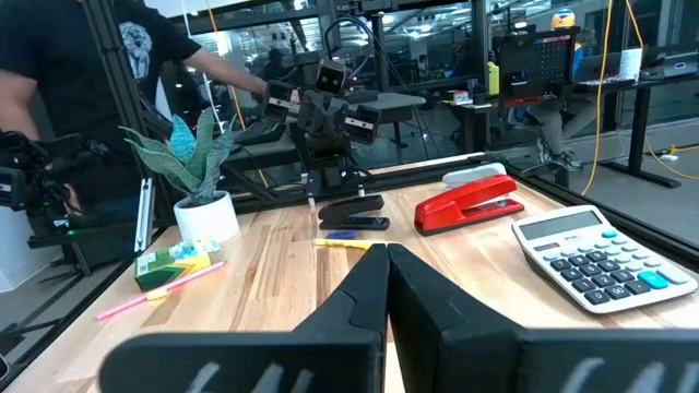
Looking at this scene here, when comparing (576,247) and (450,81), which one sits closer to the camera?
(576,247)

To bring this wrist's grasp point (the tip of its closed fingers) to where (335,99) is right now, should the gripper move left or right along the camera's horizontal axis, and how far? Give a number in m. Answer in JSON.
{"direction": "left", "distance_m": 0.043}

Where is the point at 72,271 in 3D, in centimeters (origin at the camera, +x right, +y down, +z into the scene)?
(-209.3, 54.5, 257.2)

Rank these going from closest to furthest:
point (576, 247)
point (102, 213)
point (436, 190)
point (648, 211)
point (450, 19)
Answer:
1. point (576, 247)
2. point (436, 190)
3. point (102, 213)
4. point (648, 211)
5. point (450, 19)

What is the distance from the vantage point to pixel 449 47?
3.55m

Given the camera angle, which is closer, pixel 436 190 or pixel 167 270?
pixel 167 270

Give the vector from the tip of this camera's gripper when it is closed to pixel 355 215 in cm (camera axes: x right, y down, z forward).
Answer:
(-1.3, 1.3, 49.7)

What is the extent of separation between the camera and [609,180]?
283.0 centimetres

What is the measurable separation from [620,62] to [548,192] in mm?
2626

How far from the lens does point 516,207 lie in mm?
563

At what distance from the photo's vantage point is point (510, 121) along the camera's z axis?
3.37 metres

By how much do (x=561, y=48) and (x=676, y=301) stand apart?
2.36m

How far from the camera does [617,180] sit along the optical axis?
280.9 centimetres

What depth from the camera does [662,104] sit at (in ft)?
12.47

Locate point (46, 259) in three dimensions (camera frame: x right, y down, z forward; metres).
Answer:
(-2.414, 0.482, 2.715)

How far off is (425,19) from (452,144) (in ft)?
4.18

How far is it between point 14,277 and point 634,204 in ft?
14.24

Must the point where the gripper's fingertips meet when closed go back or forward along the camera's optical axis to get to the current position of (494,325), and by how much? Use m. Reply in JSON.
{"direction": "back", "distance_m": 0.051}

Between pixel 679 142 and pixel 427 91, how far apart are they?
2513 mm

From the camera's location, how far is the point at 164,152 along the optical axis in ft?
1.80

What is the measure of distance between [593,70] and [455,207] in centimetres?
266.7

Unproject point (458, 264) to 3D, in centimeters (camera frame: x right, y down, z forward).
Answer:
(12.8, 8.5, 44.7)

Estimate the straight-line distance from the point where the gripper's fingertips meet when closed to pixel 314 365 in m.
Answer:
0.08

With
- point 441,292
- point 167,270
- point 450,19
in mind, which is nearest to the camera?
point 441,292

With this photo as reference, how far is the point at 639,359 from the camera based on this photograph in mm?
35

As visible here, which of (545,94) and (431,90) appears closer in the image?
(545,94)

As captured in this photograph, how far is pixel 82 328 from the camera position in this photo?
0.43 metres
